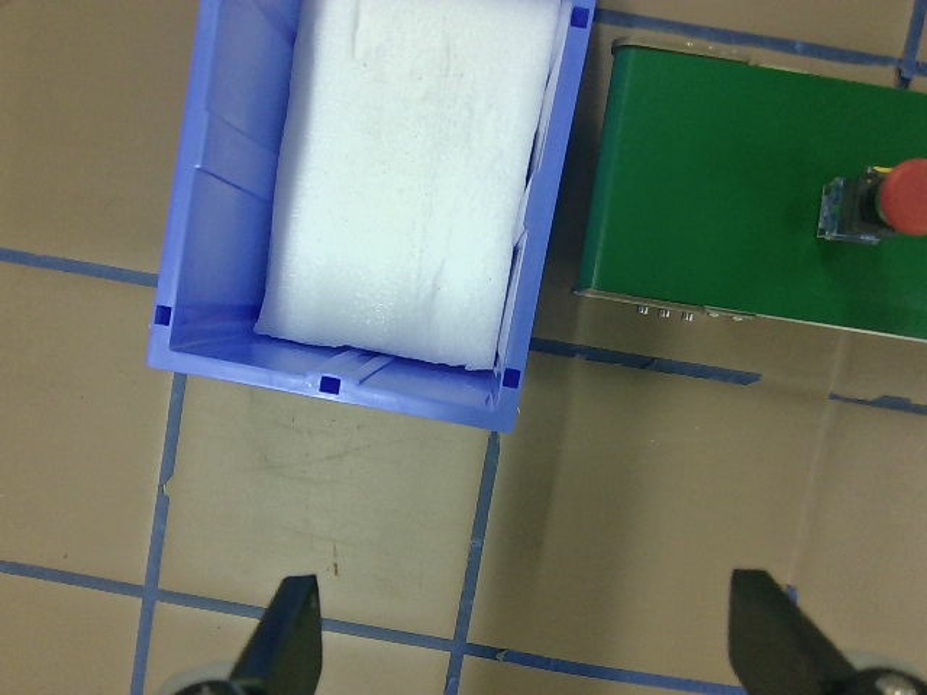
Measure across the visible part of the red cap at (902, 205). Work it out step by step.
Actual span ≈ 3.5 cm
Opposite edges: (902, 164), (902, 232)
Apparent span = 232 - 164 = 68 px
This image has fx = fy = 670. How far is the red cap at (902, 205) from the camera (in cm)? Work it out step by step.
Depth = focal length · actual span / apparent span = 670 · 3.5 / 68 = 34.5 cm
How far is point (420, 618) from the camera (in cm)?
51.1
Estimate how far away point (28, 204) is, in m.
0.493
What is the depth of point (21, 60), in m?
0.485
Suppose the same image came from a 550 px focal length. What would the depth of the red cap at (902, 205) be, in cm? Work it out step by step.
Depth = focal length · actual span / apparent span = 550 · 3.5 / 68 = 28.3 cm
